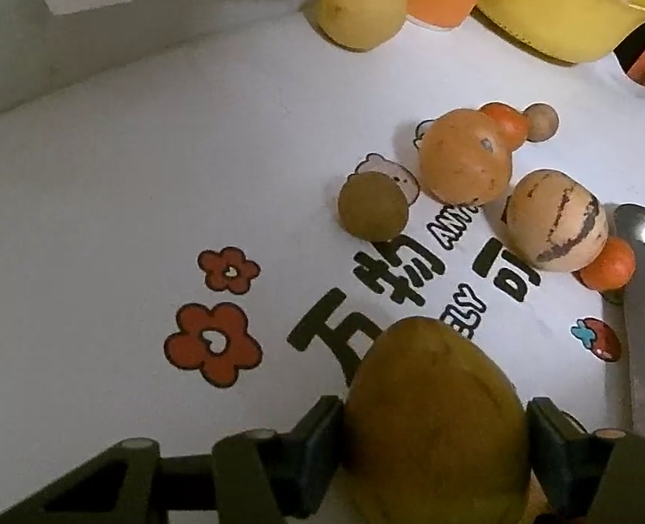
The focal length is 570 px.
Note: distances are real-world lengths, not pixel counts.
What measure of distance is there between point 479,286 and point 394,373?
4.64 inches

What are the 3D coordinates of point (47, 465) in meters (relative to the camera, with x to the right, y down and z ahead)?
(-0.078, 0.054, 0.135)

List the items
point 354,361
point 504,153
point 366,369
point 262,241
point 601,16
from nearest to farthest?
point 366,369
point 354,361
point 262,241
point 504,153
point 601,16

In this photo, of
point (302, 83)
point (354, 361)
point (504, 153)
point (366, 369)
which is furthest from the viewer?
point (302, 83)

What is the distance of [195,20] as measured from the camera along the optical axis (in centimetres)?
27.7

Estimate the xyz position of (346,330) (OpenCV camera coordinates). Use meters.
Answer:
(0.008, 0.025, 0.202)

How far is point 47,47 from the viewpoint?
0.207 metres

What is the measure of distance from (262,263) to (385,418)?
0.305 ft

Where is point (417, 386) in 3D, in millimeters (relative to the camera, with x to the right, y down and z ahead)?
(23, 31, 134)

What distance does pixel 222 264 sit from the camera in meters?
0.202

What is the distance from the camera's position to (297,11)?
352mm

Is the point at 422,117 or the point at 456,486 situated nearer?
the point at 456,486

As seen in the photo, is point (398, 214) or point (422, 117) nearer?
point (398, 214)

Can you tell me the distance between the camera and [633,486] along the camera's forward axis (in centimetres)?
7.3

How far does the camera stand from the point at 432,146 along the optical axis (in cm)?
25.6

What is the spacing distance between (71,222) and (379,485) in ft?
0.449

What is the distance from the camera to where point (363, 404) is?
0.139m

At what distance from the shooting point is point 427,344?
143 millimetres

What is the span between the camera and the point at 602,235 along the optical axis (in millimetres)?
240

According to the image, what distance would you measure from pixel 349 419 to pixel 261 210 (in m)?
0.110

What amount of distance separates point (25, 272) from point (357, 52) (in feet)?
0.841

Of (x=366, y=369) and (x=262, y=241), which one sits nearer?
(x=366, y=369)

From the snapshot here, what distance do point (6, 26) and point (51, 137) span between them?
0.050 metres
